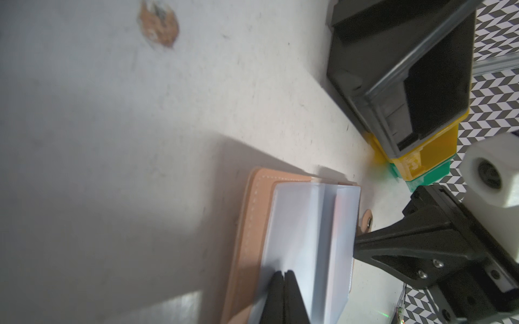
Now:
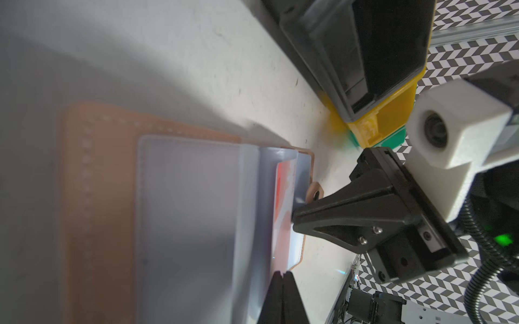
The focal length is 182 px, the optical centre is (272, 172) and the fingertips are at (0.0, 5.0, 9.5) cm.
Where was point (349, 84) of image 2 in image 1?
[396, 128]
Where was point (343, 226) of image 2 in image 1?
[401, 257]
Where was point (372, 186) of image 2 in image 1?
[429, 221]
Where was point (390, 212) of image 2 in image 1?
[451, 246]
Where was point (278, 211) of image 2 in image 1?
[337, 236]
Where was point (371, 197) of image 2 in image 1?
[429, 231]
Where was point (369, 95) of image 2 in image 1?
[414, 134]
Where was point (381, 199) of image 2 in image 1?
[440, 233]
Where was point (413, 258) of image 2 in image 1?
[481, 297]
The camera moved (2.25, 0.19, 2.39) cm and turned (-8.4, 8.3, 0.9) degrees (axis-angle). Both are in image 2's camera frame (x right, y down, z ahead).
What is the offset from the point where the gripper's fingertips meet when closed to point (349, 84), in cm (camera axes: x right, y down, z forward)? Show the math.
Same point in image 1: (396, 128)
Lens distortion: small, but non-square pixels can throw off triangulation
Estimated depth ≈ 11.9 cm
Right of the camera ≈ 5.0 cm
Down from the camera ≈ -5.4 cm
From the fingertips = (right, down, depth) - fingertips = (5.0, -5.4, 11.9) - (0.0, 5.0, 9.5) = (5.0, -10.4, 2.4) cm
Would the fingertips close on that exact spot? no
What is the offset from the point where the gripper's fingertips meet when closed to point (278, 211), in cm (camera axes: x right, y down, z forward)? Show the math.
Same point in image 1: (337, 236)
Lens distortion: small
With the camera's turn undone = (337, 236) rotated by (8.4, -8.3, -0.9) degrees = (307, 205)
Disparity in x = 307 - 278 = 29 px
Pixels from centre = 307 - 272 = 35 px
Depth = (focal length · move right - pixels from centre · move ahead) / disparity = (182 · 2.25 - 35 · 2.39) / 29 = (409.5 - 83.65) / 29 = 325.85 / 29 = 11.2 cm
Right of the camera = (x - centre x) · depth / focal length = (278 - 272) · 11.2 / 182 = 0.4 cm
Down from the camera = (y - centre y) · depth / focal length = (211 - 172) · 11.2 / 182 = 2.4 cm
From the fingertips = (right, down, depth) - fingertips = (0.4, 2.4, 11.2) - (0.0, 5.0, 9.5) = (0.4, -2.6, 1.7) cm
Would the fingertips close on that exact spot? no
